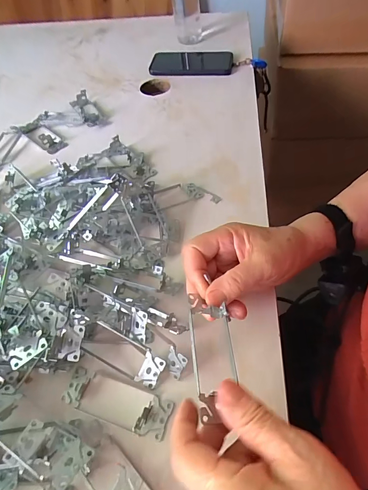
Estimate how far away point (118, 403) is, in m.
0.277
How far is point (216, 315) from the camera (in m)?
0.249
